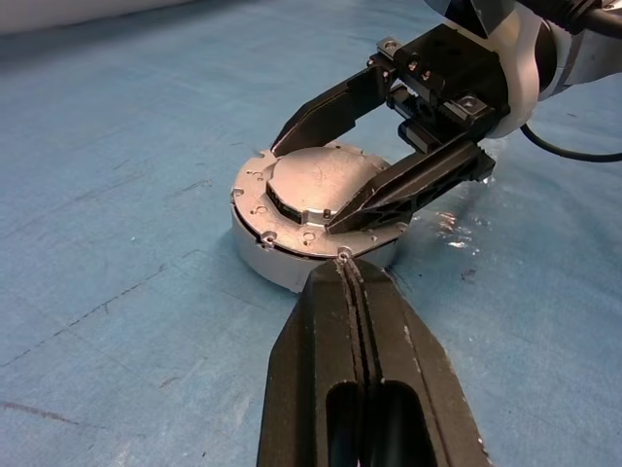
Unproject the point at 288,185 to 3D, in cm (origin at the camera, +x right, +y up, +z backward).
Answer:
(-1.2, 2.5, -19.5)

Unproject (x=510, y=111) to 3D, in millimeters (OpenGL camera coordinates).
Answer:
(92, 57, -175)

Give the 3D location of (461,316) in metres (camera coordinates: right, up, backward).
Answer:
(0.077, -0.042, -0.197)

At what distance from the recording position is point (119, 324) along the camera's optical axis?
0.180m

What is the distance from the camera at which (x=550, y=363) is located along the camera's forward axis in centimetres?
18.2

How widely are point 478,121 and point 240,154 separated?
0.184 meters

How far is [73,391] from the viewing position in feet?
0.513

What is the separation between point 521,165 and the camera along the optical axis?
1.025 feet

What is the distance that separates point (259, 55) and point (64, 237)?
1.126 ft

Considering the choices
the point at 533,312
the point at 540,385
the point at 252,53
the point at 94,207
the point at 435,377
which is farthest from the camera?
the point at 252,53

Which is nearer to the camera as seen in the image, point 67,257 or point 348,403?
point 348,403

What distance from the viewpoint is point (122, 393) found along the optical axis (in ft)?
0.515

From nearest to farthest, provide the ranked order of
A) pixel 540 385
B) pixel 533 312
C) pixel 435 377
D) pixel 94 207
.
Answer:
1. pixel 435 377
2. pixel 540 385
3. pixel 533 312
4. pixel 94 207

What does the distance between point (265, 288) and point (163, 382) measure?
0.215 feet

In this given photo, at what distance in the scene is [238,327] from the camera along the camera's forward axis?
0.184 meters

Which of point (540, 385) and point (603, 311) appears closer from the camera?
point (540, 385)

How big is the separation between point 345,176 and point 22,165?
23.2 cm

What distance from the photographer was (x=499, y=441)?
0.153 metres

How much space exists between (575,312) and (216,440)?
195mm

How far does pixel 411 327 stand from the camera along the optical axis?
0.070 metres

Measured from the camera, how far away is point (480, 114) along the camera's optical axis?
167 millimetres

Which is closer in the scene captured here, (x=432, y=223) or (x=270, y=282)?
(x=270, y=282)

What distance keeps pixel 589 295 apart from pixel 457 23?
0.550ft
